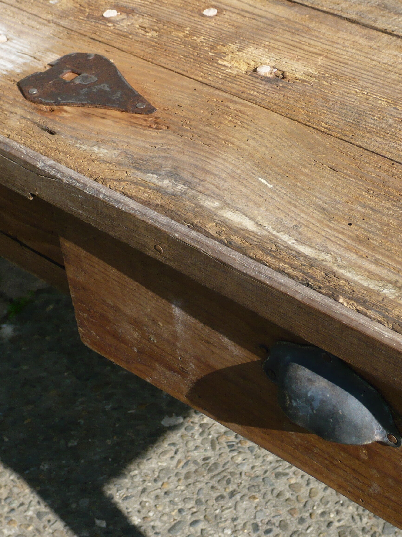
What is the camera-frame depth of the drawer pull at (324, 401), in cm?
65.8
